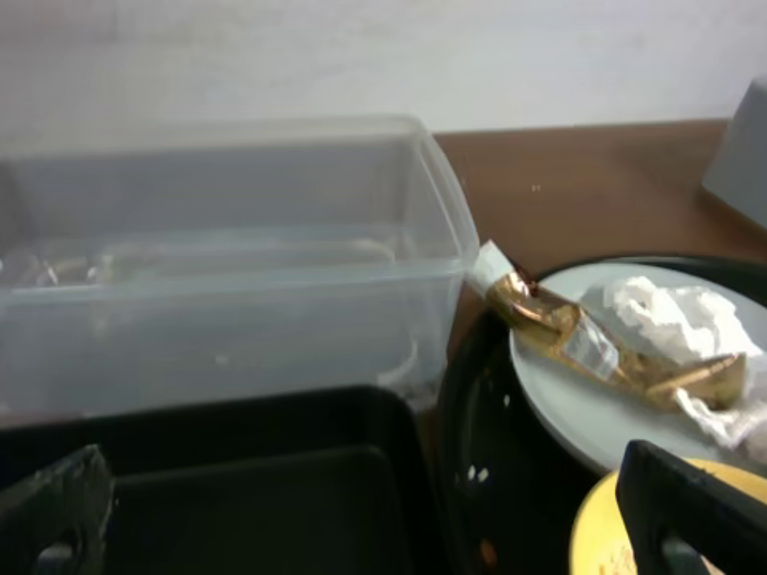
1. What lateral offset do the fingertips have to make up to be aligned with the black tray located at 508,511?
Around 6.9 centimeters to the right.
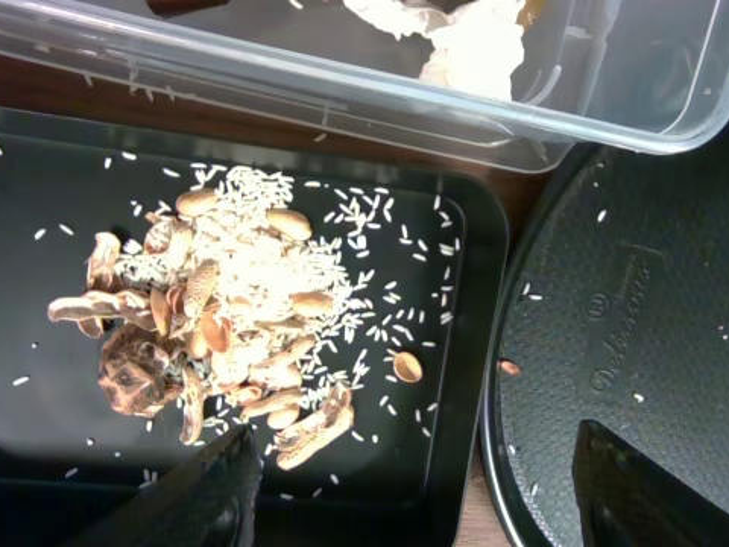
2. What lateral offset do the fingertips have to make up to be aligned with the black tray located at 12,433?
Around 19.5 centimeters to the left.
